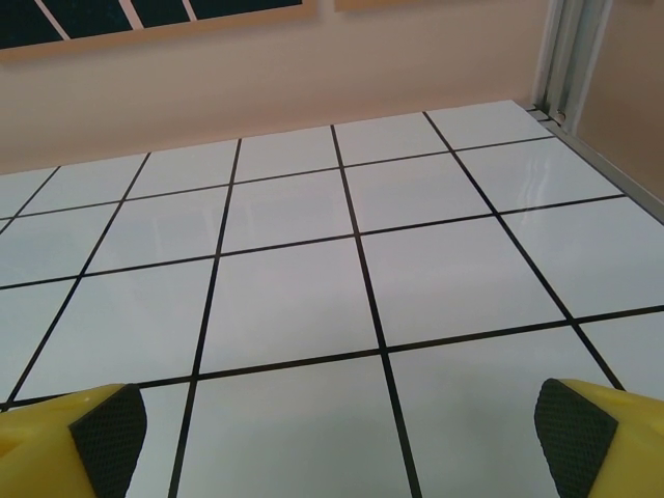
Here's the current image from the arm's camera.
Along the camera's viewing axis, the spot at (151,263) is 29.3 centimetres out.
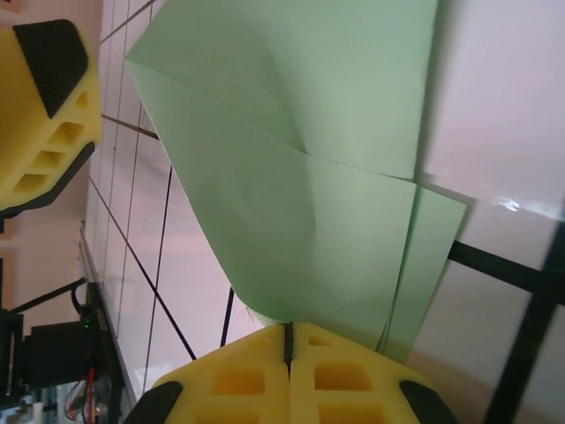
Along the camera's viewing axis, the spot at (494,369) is 6.3 centimetres out.
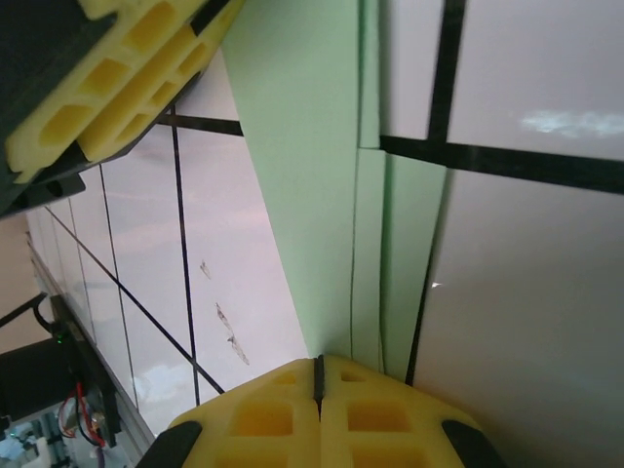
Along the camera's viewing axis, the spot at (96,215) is 24.1 centimetres out.
